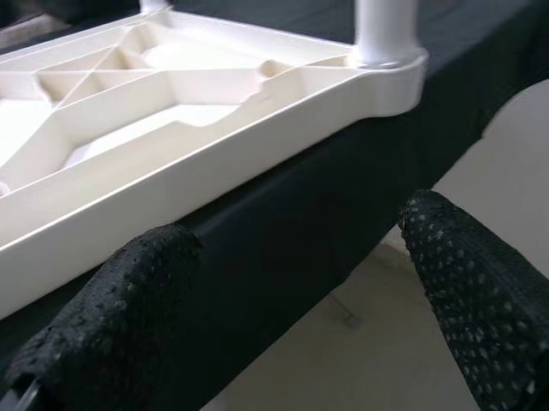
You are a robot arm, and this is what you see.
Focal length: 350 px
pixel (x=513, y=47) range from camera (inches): 13.2
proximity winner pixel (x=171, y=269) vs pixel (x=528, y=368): pixel (x=528, y=368)
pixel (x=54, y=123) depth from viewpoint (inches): 9.4
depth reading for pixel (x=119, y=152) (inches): 7.3
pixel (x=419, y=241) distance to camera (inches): 3.5
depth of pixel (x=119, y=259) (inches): 2.9
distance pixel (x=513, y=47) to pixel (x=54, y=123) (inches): 15.9
